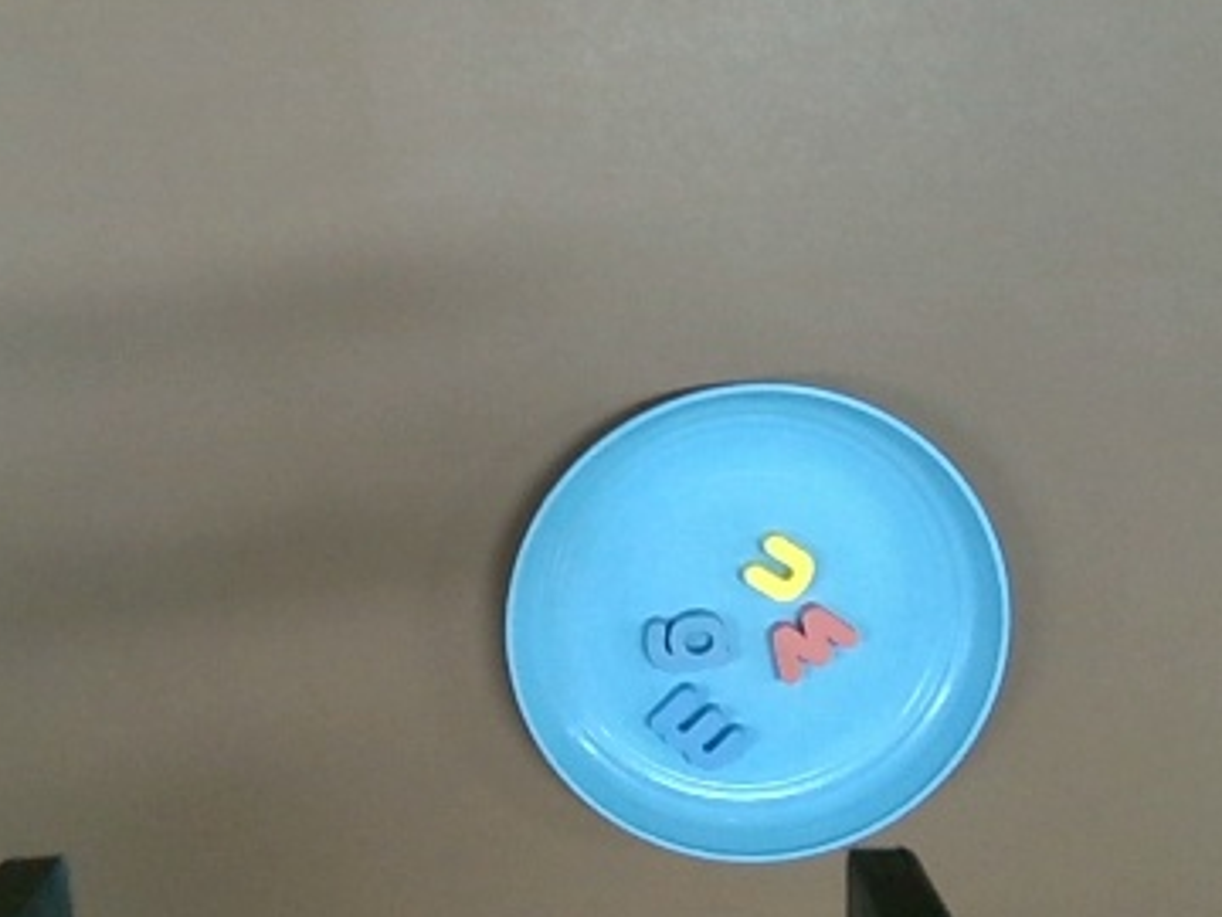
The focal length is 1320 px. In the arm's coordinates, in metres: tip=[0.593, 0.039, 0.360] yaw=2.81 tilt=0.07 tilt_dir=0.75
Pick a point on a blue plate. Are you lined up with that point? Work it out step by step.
Blue plate: at (758, 606)
Where the gripper would land: (543, 382)
Gap right in the picture ≈ 0.087 m
Gap up in the picture ≈ -0.092 m
Picture right, in the arm's axes = (cos(yaw), sin(yaw)) = (cos(2.81), sin(2.81)) = (-0.946, 0.326)
Picture up, in the arm's axes = (-sin(yaw), cos(yaw)) = (-0.326, -0.946)
Move = gap right × picture right + gap up × picture up = 0.087 × (-0.946, 0.326) + (-0.092) × (-0.326, -0.946) = (-0.052, 0.115) m
New position = tip + move = (0.593, 0.039) + (-0.052, 0.115) = (0.541, 0.154) m
Length of the move = √((-0.052)² + 0.115²) = 0.126 m
Lined up (within 0.02 m)? 0.126 ≥ 0.02, so no
